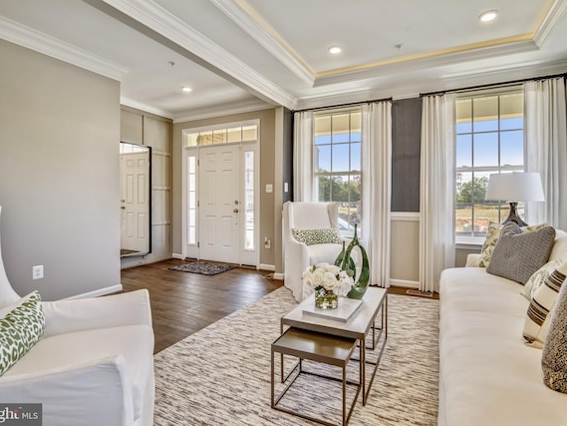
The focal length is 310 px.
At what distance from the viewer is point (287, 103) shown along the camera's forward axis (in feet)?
14.7

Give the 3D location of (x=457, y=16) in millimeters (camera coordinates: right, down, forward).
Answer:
(1494, -1680, 2651)

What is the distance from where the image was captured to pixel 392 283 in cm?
410

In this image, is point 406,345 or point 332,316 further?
point 406,345

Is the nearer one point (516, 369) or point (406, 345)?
point (516, 369)

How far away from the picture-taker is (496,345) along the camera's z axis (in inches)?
52.4

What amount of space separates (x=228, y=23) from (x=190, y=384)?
2688 mm

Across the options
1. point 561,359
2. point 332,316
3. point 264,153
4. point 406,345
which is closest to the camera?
point 561,359

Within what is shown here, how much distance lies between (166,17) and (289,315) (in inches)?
94.4

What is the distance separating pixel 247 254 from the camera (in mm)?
5241

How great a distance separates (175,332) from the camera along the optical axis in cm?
269

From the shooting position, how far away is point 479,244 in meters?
3.63

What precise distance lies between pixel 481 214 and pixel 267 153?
3.01m

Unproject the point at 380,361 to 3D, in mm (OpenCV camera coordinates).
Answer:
(667, 1021, 2146)

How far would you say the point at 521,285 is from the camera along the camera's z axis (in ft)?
7.28

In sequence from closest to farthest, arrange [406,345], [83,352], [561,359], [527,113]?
1. [561,359]
2. [83,352]
3. [406,345]
4. [527,113]

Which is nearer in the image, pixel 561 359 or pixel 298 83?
pixel 561 359

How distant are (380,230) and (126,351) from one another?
3.34 meters

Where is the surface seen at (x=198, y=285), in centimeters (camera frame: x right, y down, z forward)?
(-109, 94, 410)

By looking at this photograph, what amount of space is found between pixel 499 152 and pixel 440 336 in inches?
110

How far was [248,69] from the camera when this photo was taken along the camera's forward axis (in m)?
3.50

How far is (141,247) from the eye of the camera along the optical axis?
5.31 m

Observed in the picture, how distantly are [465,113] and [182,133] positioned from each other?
452 centimetres
